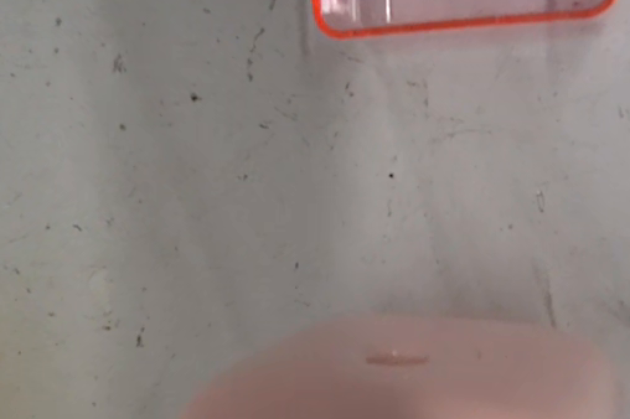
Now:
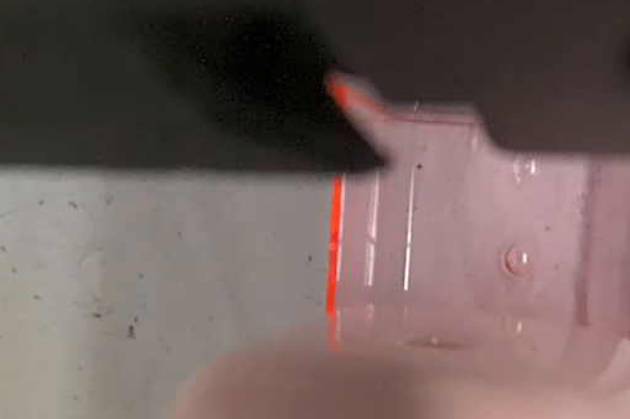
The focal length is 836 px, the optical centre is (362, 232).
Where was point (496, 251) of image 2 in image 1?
[465, 250]
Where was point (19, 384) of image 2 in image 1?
[40, 395]
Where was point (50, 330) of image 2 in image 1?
[64, 344]
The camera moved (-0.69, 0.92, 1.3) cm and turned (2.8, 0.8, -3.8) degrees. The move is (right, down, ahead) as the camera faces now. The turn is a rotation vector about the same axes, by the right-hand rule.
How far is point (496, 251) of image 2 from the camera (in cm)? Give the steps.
Match in image 1: (465, 250)
Lens distortion: small
Without the rotation = (465, 250) rotated by (-2.8, -0.8, 3.8) degrees = (451, 297)
Parallax in y = 297 - 251 = 46 px
Pixels from centre = 297 - 232 = 65 px
Depth = (focal length * move down - pixels from centre * move ahead) / parallax = (836 * 0.92 - 65 * 1.3) / 46 = (769.12 - 84.5) / 46 = 684.62 / 46 = 14.9 cm
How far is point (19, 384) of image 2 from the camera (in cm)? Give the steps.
Match in image 1: (40, 395)
Lens distortion: small, but non-square pixels can throw off triangulation
Depth ≈ 17.7 cm
